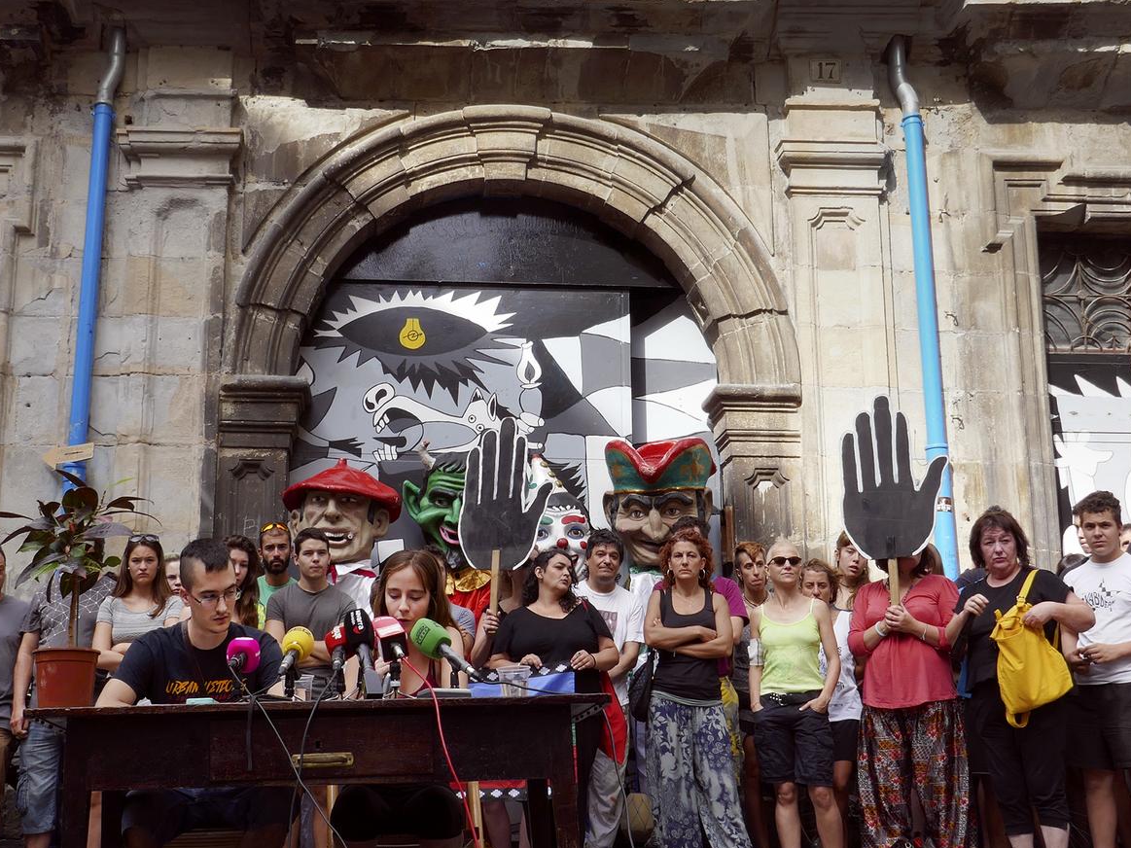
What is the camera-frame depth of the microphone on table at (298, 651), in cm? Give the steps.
Edge pixels: (312, 633), (286, 684)
Physical size across the line of sight ≈ 16.7 cm
Size in the image = √((312 - 286)² + (684 - 633)²) = 57 px
Focal length ≈ 1550 px
Distance = focal length · physical size / size in the image = 1550 · 16.7 / 57 = 454.1 cm
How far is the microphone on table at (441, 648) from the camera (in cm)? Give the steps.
Edge pixels: (418, 618), (488, 681)
Physical size across the line of sight ≈ 28.9 cm
Size in the image = √((488 - 418)² + (681 - 618)²) = 94 px
Distance = focal length · physical size / size in the image = 1550 · 28.9 / 94 = 476.5 cm
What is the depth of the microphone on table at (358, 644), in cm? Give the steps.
Edge pixels: (357, 608), (364, 680)
Physical size across the line of sight ≈ 22.1 cm
Size in the image = √((364 - 357)² + (680 - 608)²) = 72 px
Distance = focal length · physical size / size in the image = 1550 · 22.1 / 72 = 475.8 cm
